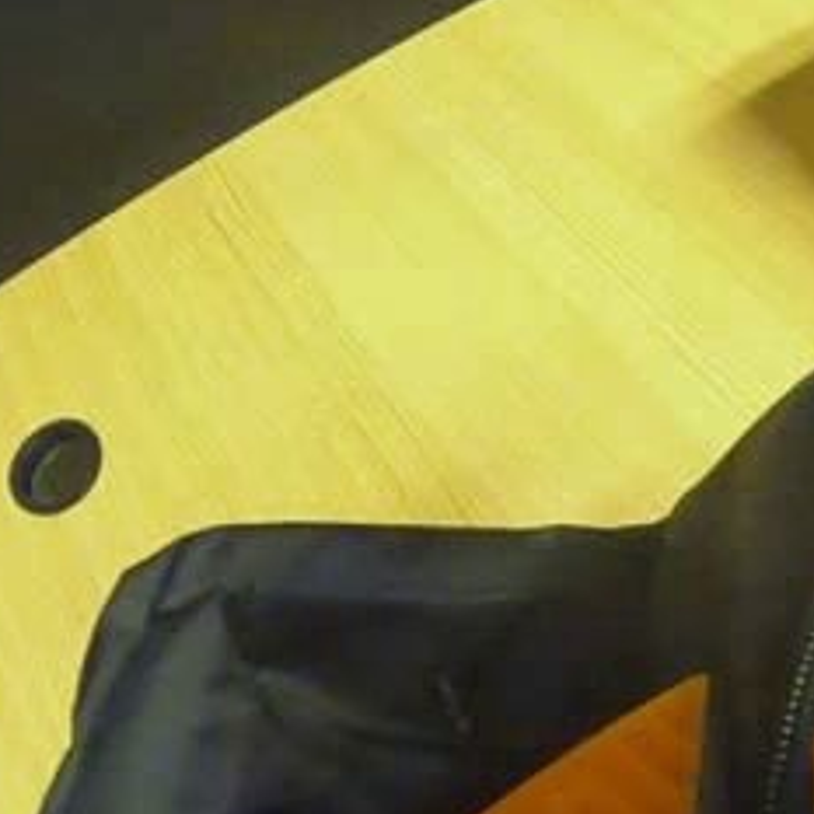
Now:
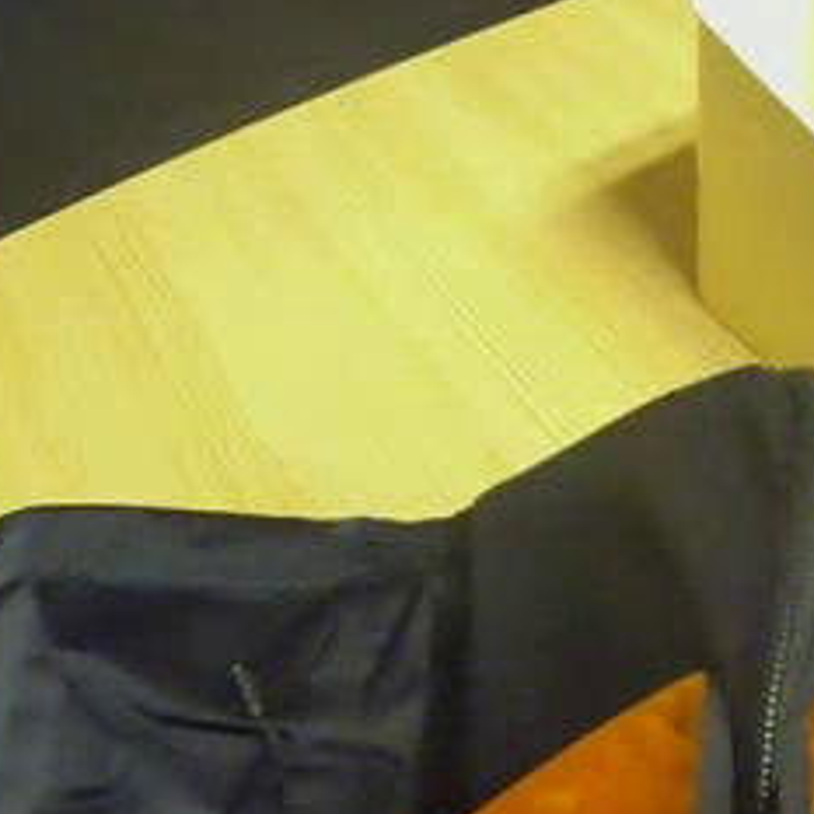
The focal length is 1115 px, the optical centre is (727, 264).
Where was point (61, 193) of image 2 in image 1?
[164, 164]
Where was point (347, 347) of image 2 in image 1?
[487, 302]
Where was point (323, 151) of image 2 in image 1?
[435, 95]
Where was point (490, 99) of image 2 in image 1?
[603, 20]
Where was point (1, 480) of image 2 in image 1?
[140, 474]
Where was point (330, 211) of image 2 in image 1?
[450, 158]
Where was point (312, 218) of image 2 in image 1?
[433, 167]
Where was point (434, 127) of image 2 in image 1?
[549, 59]
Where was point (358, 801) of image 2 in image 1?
hidden
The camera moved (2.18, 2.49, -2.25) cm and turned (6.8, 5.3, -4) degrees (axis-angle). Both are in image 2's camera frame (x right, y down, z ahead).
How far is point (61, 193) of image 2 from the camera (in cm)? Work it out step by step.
In image 1: (164, 164)
Lens distortion: too large to triangulate
Depth ≈ 55.7 cm
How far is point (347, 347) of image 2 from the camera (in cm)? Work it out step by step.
In image 1: (487, 302)
Lens distortion: too large to triangulate
Depth ≈ 51.4 cm
